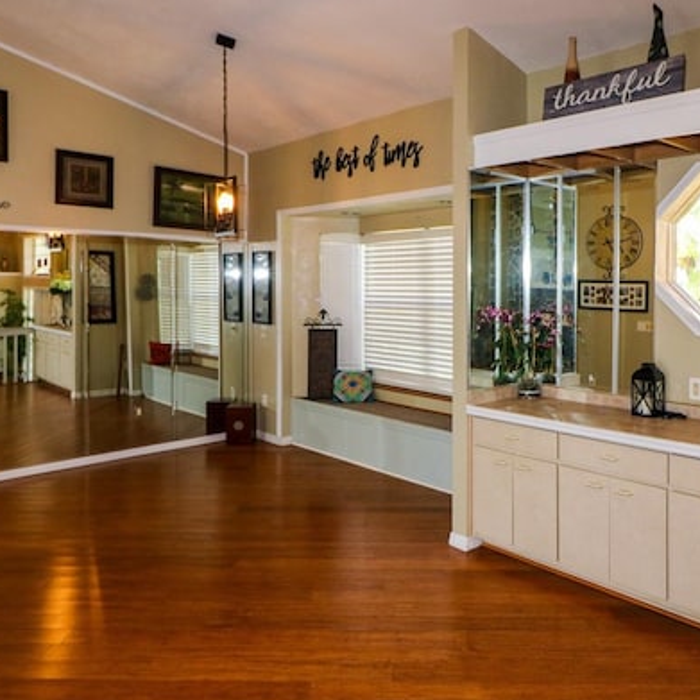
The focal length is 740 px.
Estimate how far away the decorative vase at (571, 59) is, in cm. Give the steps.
Opposite edges: (572, 36), (572, 82)
True size ≈ 25.4 cm
Apparent size = 82 − 36 = 46 px
Depth = focal length × true size / apparent size = 740 × 25.4 / 46 = 408.6 cm
